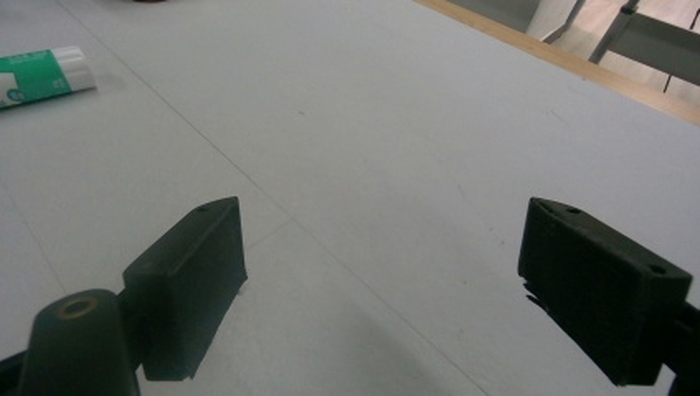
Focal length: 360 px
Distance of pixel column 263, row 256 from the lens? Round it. 16 cm
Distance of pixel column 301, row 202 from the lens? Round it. 19 cm
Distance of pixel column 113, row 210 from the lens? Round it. 17 cm
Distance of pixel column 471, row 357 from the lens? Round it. 15 cm
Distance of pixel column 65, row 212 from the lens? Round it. 17 cm
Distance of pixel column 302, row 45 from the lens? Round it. 30 cm
